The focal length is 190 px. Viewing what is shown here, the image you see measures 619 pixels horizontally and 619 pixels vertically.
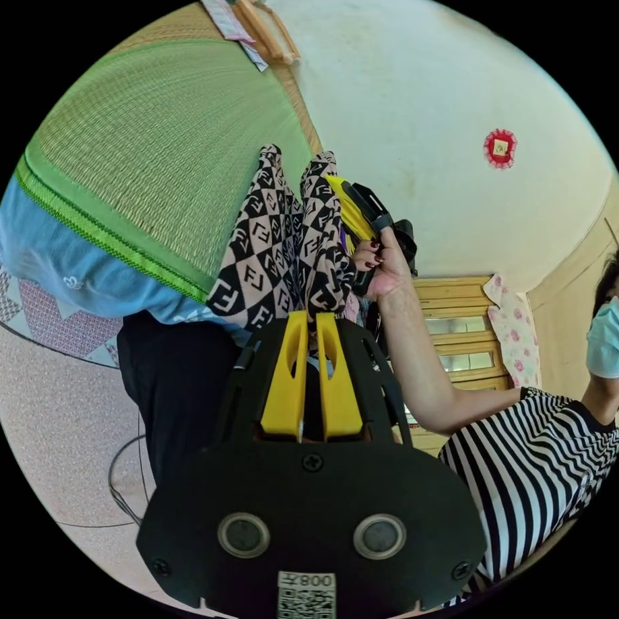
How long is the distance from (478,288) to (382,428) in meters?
3.13

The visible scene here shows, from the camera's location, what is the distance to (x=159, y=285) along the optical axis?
0.18 m

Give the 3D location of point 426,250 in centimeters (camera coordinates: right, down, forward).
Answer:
(131.5, -68.8, 186.6)

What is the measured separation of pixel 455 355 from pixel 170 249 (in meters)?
2.81

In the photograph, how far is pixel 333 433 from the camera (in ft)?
0.19

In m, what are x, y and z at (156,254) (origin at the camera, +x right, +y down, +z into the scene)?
(-0.173, -0.064, 0.169)

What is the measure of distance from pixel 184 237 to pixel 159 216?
0.143ft

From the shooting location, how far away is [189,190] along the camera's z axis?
20.6cm

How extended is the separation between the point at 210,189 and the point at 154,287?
6.91 inches

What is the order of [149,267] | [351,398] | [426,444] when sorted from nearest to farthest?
[351,398]
[149,267]
[426,444]

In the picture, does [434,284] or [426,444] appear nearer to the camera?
[426,444]

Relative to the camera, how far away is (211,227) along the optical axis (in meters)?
0.25

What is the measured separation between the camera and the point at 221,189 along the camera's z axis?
10.57 inches

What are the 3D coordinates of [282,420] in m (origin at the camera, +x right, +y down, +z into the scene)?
(-0.010, 0.041, 0.062)

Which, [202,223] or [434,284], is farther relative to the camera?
[434,284]

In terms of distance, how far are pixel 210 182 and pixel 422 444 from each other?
106.25 inches

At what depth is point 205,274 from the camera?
0.24 m

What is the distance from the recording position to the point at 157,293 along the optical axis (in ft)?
0.63

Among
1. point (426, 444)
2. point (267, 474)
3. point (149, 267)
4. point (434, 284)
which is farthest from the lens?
point (434, 284)

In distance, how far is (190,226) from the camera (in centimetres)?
21.2

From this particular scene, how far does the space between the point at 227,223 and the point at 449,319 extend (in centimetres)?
278.5

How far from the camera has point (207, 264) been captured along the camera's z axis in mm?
239

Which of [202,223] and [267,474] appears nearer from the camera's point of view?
[267,474]
